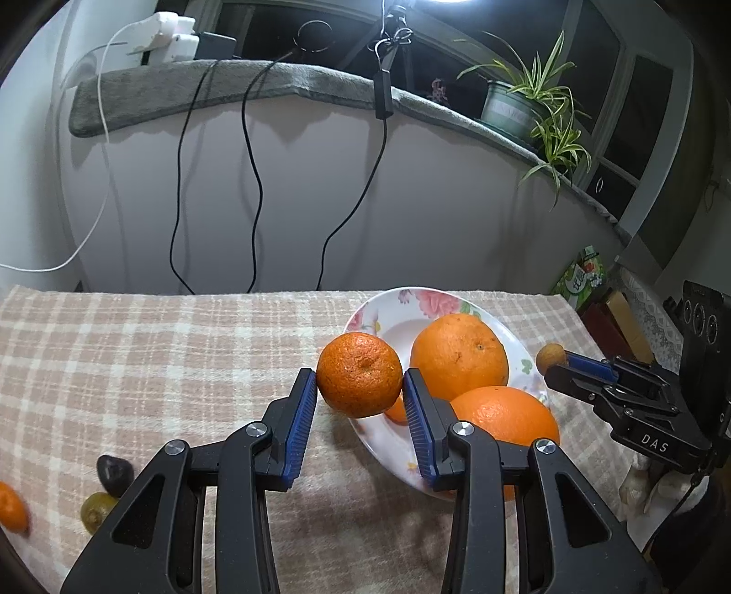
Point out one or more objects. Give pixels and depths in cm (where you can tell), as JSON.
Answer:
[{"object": "checked cloth", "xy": [137, 366], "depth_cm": 14.6}, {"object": "dark fruit", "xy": [114, 469]}, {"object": "mandarin", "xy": [359, 375], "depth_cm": 10.9}, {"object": "flowered plate", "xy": [389, 315], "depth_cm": 21.9}, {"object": "little orange fruit", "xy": [396, 410]}, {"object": "potted plant", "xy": [512, 110], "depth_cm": 37.9}]

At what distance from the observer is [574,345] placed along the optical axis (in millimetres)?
321

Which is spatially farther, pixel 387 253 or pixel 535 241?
pixel 535 241

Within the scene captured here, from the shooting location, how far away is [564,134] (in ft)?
0.955

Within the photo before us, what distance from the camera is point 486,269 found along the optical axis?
0.588 m

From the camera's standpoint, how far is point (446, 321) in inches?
7.08

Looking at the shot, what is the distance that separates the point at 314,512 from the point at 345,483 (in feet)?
0.087

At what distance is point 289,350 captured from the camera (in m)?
0.201

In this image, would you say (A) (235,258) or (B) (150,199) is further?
(A) (235,258)

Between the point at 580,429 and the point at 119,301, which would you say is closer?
the point at 119,301

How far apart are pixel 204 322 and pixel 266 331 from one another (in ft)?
0.164

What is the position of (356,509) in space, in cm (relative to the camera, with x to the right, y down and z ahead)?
(-0.2, 11.8, 13.1)

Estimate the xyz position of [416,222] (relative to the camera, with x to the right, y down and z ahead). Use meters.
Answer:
(0.094, -0.136, 0.448)

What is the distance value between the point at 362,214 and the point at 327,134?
0.138 metres

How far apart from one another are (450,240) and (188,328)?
0.453 m

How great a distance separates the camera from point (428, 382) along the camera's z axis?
0.529ft

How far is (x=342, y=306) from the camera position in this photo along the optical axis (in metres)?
0.249

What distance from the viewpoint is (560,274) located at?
27.86 inches
